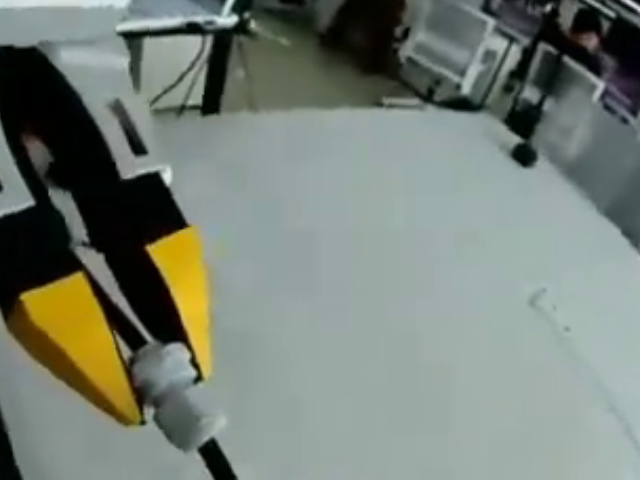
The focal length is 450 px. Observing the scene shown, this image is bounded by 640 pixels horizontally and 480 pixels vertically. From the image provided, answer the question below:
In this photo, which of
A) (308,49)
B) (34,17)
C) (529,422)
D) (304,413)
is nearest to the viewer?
(34,17)

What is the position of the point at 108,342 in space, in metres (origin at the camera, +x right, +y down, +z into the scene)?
(-0.055, 0.027, 0.106)

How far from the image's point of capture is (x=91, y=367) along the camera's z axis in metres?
0.10

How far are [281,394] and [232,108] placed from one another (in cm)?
210.0

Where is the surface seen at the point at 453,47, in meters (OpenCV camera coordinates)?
(0.857, -1.176, 2.481)

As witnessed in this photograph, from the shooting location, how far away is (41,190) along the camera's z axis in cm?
10.8

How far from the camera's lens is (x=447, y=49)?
2502 mm

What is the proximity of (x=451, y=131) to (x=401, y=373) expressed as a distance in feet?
2.14

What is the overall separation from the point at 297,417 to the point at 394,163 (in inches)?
18.02

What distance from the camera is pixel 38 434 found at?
0.22 meters

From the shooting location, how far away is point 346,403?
0.33 meters

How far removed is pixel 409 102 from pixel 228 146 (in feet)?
8.95

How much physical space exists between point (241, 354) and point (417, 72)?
3.27 metres

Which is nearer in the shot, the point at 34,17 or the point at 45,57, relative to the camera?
the point at 34,17

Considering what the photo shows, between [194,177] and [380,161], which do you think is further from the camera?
[380,161]

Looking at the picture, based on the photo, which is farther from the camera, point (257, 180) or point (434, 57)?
point (434, 57)

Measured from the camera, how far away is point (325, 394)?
331 millimetres

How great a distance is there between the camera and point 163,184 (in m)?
0.14

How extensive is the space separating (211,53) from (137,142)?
0.62 m

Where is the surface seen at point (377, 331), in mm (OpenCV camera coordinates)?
(54, 82, 401)

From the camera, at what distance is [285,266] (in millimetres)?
421

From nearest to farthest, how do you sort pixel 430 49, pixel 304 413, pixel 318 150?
pixel 304 413 < pixel 318 150 < pixel 430 49

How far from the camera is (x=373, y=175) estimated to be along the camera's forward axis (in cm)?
61.7
